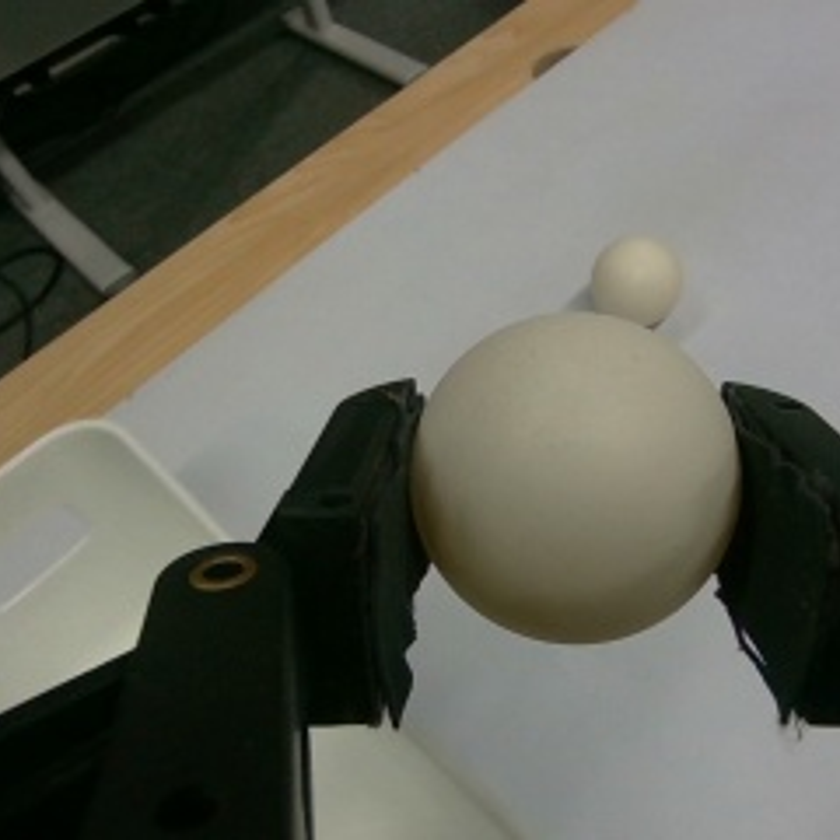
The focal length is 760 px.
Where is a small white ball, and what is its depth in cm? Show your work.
Position in the image: (638, 267)
Edges: (597, 265), (680, 292)
Apparent span = sqrt((680 - 597)^2 + (292 - 265)^2) = 87 px
Physical span ≈ 3.8 cm
Distance from the camera = focal length * physical span / apparent span = 760 * 3.8 / 87 = 33.2 cm
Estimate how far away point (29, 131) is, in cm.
179.6
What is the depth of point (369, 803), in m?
0.248
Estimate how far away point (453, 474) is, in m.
0.085
